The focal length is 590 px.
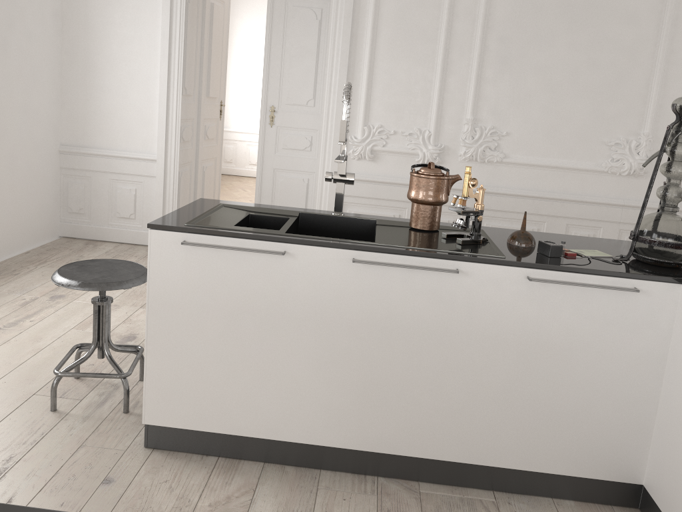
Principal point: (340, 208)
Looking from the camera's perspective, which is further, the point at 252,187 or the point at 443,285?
the point at 252,187

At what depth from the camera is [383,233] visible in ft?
7.76

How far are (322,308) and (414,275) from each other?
1.16 feet

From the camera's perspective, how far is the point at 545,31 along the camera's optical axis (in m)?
4.69

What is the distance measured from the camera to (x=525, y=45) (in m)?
4.72

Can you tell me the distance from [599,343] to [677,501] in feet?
1.77

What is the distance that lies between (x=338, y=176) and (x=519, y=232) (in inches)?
31.4

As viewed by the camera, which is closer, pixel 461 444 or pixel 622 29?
pixel 461 444

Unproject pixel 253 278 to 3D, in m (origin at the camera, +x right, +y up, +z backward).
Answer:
(-0.32, -0.25, -2.13)

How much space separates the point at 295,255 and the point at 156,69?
3449 mm

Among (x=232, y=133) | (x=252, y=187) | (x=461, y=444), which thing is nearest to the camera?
(x=461, y=444)

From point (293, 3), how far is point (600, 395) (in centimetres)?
433

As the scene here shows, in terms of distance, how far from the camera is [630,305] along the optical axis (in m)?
2.05

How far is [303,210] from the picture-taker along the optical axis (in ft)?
8.73

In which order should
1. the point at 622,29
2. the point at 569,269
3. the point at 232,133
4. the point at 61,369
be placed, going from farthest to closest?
the point at 232,133 > the point at 622,29 > the point at 61,369 > the point at 569,269

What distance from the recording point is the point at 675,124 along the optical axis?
2126mm

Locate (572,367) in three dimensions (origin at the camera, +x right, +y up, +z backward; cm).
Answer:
(82, -57, -210)

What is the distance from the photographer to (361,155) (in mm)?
4956

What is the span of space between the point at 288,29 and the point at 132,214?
2.17 meters

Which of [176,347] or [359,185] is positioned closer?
[176,347]

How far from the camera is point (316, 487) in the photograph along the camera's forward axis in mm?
2135

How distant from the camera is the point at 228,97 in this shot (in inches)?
401

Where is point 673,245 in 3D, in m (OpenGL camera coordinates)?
(1.19, -0.13, -2.11)
